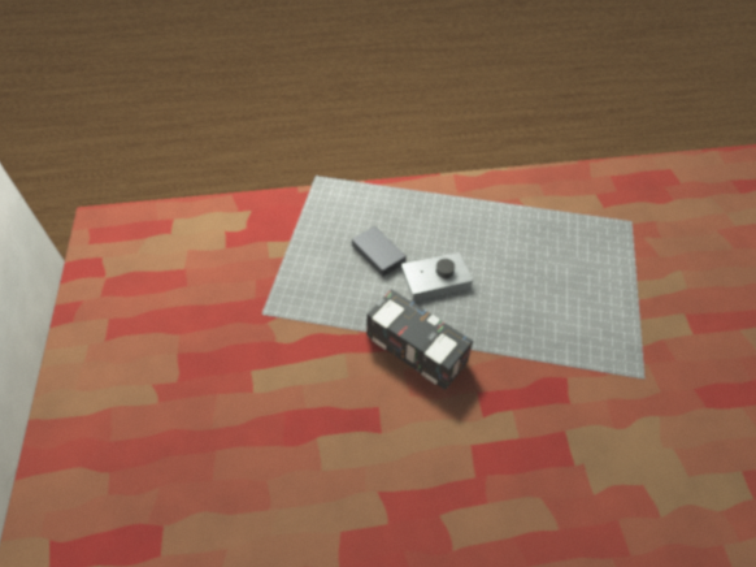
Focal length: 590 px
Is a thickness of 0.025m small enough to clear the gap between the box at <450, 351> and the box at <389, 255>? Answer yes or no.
Yes.
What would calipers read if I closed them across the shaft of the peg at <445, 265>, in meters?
0.023
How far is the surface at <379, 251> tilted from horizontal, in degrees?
0
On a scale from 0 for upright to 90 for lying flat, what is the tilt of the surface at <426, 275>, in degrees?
89
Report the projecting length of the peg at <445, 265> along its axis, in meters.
0.011
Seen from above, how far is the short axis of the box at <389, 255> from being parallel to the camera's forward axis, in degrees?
52
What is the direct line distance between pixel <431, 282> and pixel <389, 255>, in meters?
0.065
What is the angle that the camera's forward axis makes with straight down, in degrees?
38
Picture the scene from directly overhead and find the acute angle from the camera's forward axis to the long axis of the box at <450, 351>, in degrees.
51
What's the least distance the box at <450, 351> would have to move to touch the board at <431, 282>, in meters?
0.028
